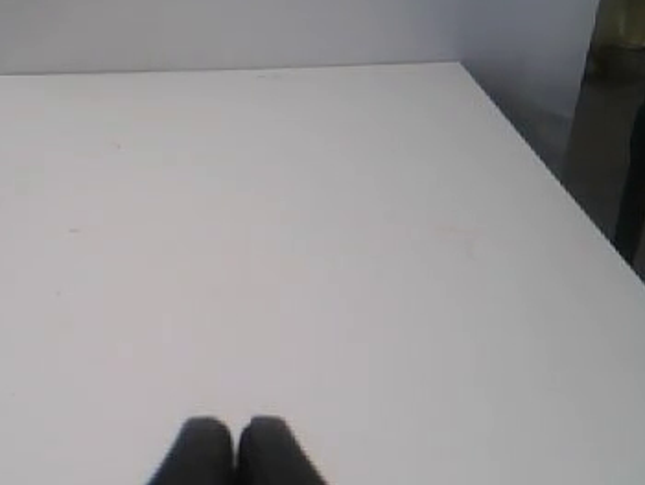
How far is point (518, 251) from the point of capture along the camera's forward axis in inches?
20.03

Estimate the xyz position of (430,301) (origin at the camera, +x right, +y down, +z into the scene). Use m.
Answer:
(0.053, 0.030, 0.462)

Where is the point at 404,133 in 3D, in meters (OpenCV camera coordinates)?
(0.054, -0.073, 0.626)

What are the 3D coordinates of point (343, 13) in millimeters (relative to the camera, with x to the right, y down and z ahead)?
(15, -172, 698)

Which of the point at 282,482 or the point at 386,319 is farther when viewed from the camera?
the point at 386,319

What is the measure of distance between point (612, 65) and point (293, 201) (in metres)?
2.591

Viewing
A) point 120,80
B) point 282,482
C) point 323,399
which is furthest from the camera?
point 120,80

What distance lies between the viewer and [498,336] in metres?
0.442

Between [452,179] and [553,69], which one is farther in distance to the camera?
[553,69]

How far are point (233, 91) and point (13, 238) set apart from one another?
242 millimetres

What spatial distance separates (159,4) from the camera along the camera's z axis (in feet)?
2.197

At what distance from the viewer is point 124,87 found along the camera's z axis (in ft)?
2.186

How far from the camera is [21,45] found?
26.31 inches

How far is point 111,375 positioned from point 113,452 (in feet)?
0.157

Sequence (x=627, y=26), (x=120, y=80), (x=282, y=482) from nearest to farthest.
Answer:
(x=282, y=482) → (x=120, y=80) → (x=627, y=26)

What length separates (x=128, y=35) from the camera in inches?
26.71

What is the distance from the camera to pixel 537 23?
719 mm

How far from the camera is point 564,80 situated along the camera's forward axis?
0.741 metres

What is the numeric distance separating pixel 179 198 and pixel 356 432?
0.697 ft

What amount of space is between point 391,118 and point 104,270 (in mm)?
262

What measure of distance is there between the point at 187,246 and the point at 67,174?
11.2 cm

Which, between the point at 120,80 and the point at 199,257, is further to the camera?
the point at 120,80

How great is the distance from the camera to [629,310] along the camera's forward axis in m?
0.469
